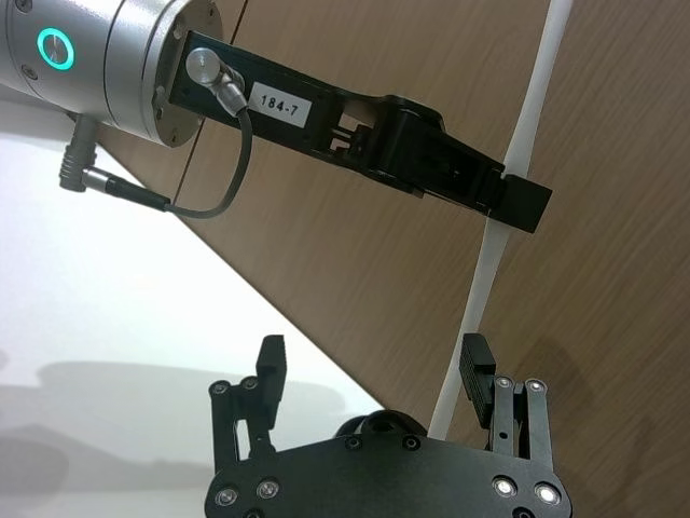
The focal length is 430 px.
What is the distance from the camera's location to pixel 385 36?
436 mm

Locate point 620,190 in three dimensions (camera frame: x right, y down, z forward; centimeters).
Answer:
(21.9, -5.5, 33.6)

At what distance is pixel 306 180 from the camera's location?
50.5cm

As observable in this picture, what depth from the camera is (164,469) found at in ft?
0.946

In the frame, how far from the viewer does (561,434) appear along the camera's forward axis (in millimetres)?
372

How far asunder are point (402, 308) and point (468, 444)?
149 mm

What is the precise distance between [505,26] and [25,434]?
0.481m

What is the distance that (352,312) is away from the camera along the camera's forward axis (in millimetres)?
483

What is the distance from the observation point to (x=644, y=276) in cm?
33.2

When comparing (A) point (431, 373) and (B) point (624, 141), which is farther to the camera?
(A) point (431, 373)

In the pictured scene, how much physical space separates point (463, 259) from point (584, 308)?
112mm

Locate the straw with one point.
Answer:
[483, 270]

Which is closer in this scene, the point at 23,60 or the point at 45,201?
the point at 23,60

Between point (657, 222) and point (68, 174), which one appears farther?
point (657, 222)

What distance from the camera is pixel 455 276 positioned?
1.360 ft

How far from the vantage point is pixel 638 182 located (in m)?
0.329

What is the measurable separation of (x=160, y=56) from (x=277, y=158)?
1.297 feet

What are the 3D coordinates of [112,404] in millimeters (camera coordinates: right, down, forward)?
(-175, 108, 313)
